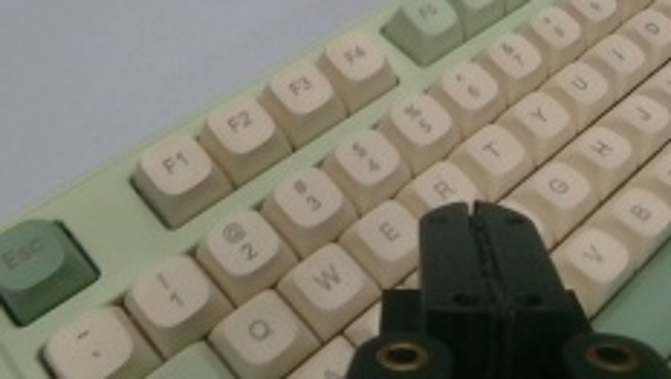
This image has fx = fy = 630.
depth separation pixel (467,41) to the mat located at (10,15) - 6 cm
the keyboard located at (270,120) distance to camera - 16 cm
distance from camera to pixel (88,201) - 16 cm
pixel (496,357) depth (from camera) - 7 cm
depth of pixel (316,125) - 17 cm
